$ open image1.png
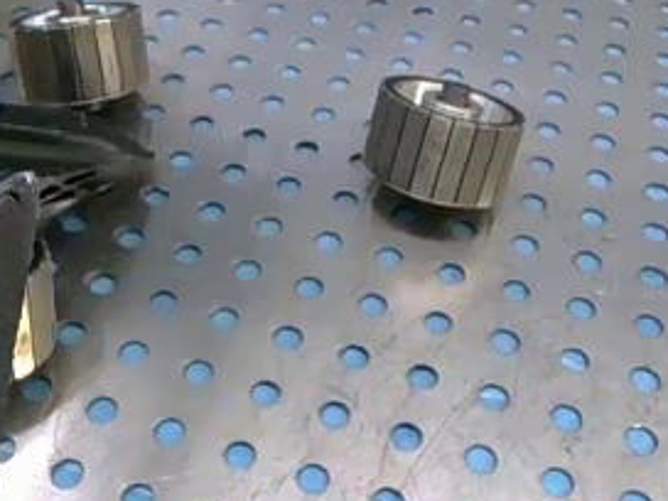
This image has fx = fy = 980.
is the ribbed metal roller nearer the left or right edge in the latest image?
left
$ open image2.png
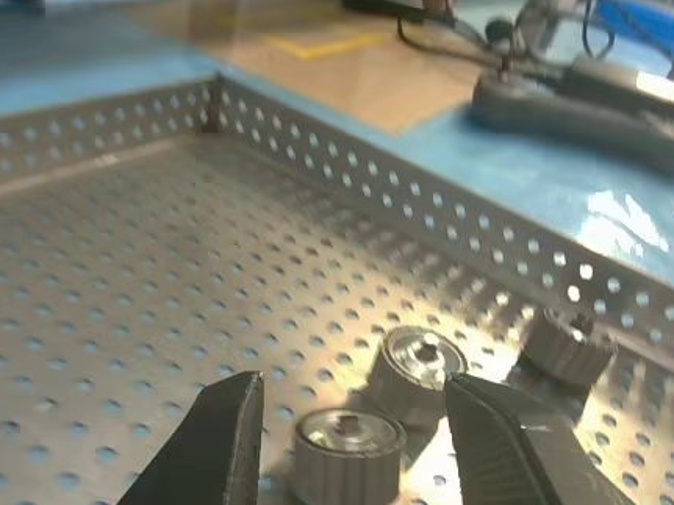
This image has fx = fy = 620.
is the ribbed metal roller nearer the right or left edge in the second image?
right
